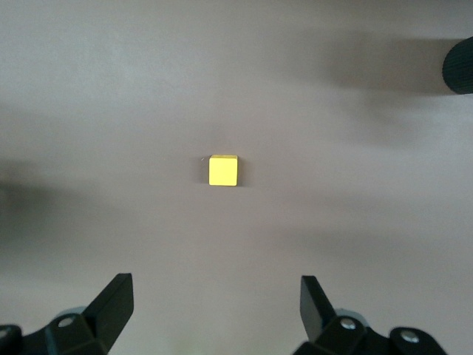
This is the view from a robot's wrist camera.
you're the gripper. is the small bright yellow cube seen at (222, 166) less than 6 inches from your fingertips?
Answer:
no
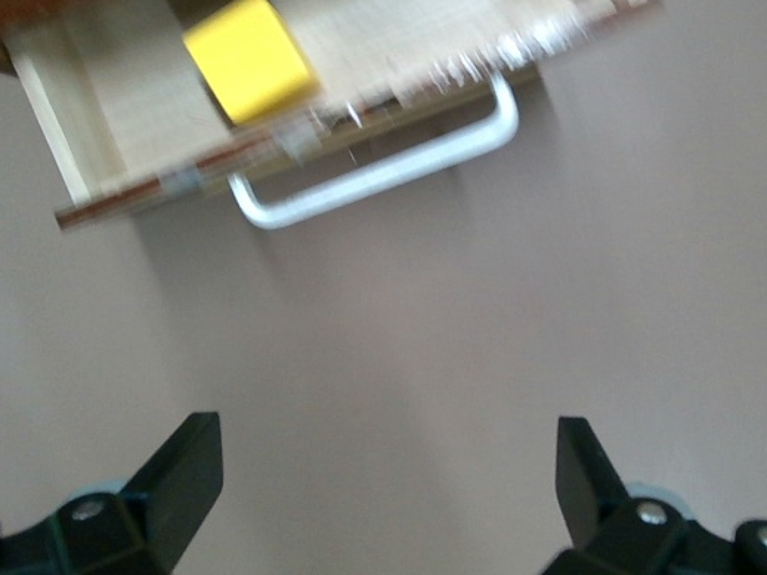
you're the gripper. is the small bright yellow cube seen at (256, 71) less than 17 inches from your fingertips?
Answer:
yes
